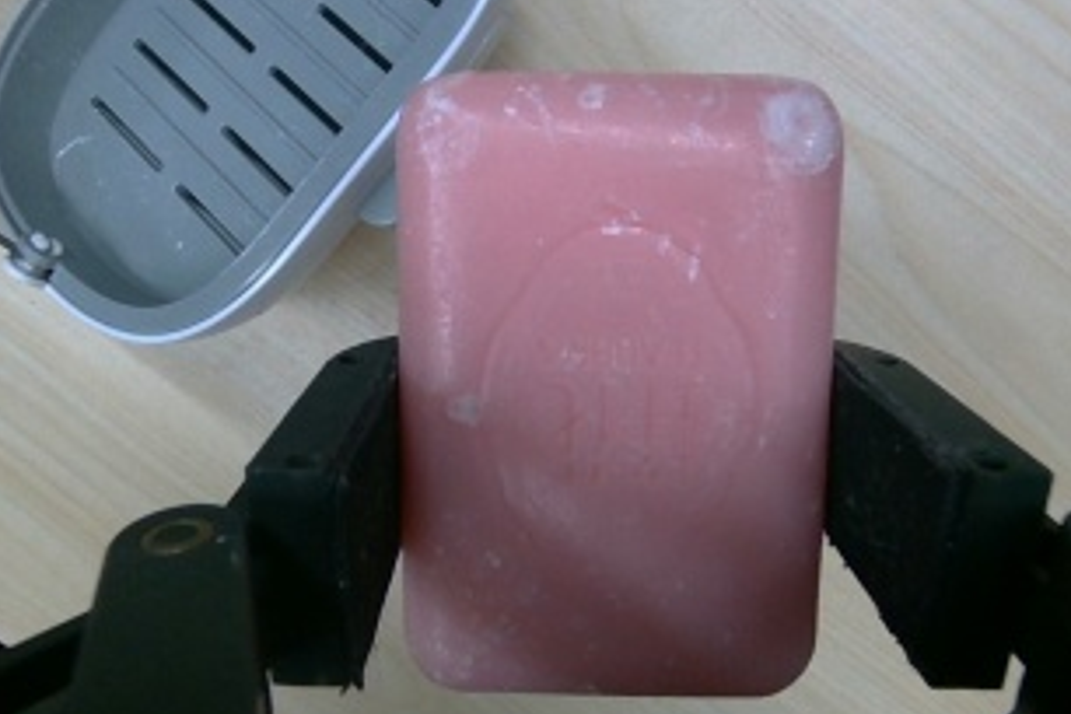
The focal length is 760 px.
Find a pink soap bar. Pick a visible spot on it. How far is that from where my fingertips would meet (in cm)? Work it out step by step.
Where the fingertips would meet: pixel (604, 390), depth: about 11.2 cm
Pink soap bar: pixel (621, 197), depth: about 8.1 cm
Forward = object depth - fingertip depth = 8.1 - 11.2 = -3.1 cm
Right of the fingertips: about -0.1 cm
Down from the fingertips: about -2.2 cm
Distance = sqrt(forward^2 + right^2 + down^2) = sqrt((-3.1)^2 + (-0.1)^2 + (-2.2)^2) = 3.8 cm
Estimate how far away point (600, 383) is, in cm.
8.3
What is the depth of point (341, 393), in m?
0.084
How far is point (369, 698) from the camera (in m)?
0.222
